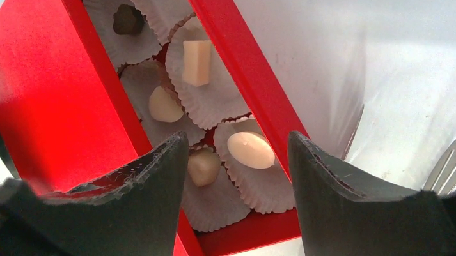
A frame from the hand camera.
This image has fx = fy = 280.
Q1. To get my fingers lined up with the red lid located at (47, 90), which way and how far do I move sideways? Give it in mm. No need to be exact. Just the number. Positive means right.
A1. -141

Q2. What's the approach distance from the fingertips to the red lid located at (47, 90)? Give it in mm. No need to be exact. Just the number.
A2. 55

